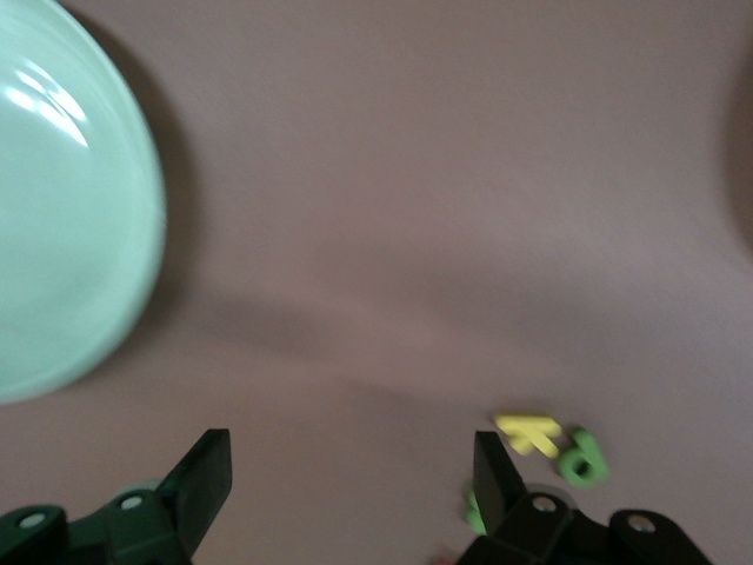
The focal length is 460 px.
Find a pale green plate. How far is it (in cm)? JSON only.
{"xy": [82, 203], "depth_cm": 22.3}
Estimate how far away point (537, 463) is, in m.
0.270
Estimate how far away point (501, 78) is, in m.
0.226
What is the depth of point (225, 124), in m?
0.223
